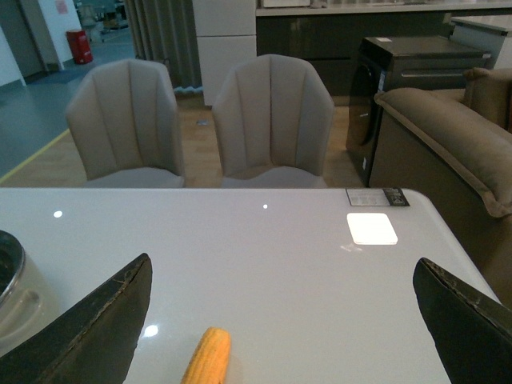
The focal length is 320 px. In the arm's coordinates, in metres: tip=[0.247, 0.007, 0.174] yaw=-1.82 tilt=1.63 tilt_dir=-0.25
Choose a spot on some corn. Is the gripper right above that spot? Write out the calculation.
Corn: at (206, 368)
Going straight down, the gripper lands: below the image
Gap right in the image ~ -0.074 m
Gap up in the image ~ 0.158 m
Image right, in the arm's axes = (cos(yaw), sin(yaw)) = (cos(-1.82), sin(-1.82)) = (-0.247, -0.969)
Image up, in the arm's axes = (-sin(yaw), cos(yaw)) = (0.969, -0.247)
Move = gap right * image right + gap up * image up = -0.074 * (-0.247, -0.969) + 0.158 * (0.969, -0.247) = (0.171, 0.033) m
Goal = tip + move = (0.247, 0.007) + (0.171, 0.033) = (0.418, 0.040) m
Distance to move = sqrt(0.171**2 + 0.033**2) = 0.174 m
Lined up (within 0.02 m)? 0.174 >= 0.02, so no
